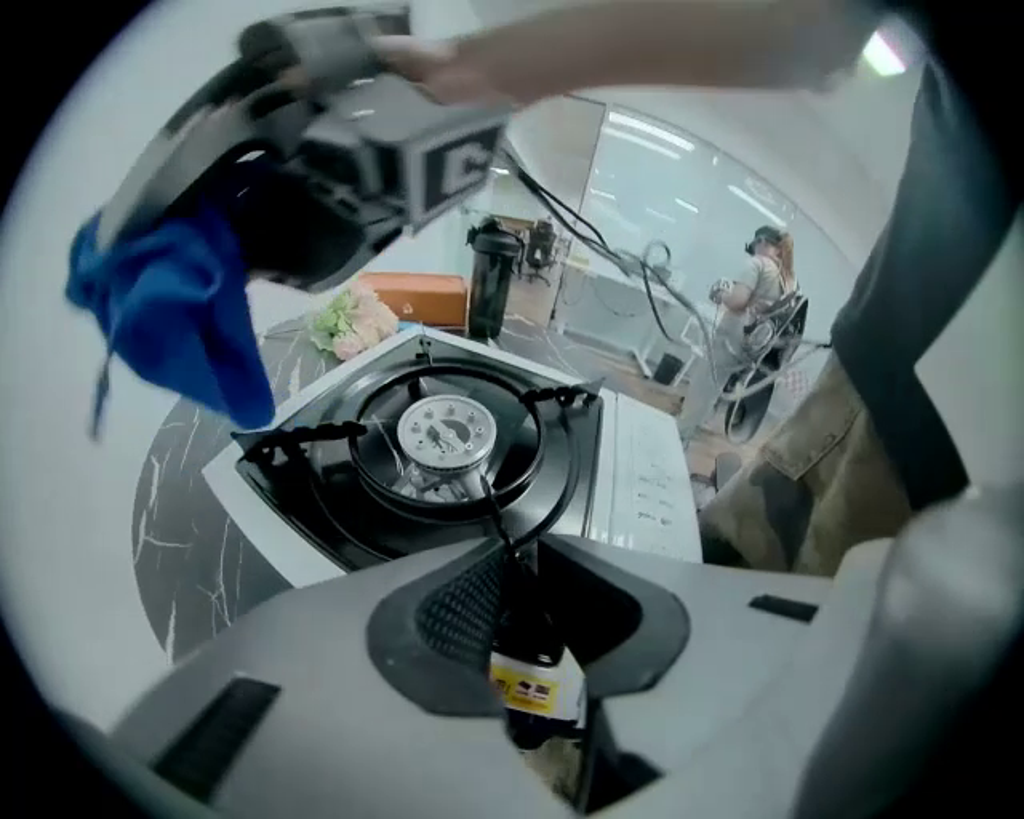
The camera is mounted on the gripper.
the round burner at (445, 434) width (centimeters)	6.7
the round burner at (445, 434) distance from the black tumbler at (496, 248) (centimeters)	34.9
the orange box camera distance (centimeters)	45.4
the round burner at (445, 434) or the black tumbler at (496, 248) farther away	black tumbler
